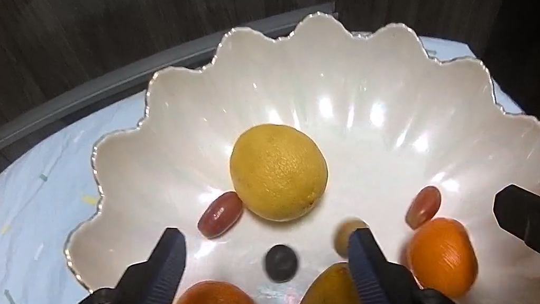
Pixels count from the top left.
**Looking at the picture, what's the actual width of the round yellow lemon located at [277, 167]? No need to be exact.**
5 cm

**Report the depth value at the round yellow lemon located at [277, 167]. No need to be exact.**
17 cm

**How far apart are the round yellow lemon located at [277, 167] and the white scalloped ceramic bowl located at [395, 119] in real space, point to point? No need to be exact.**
11 cm

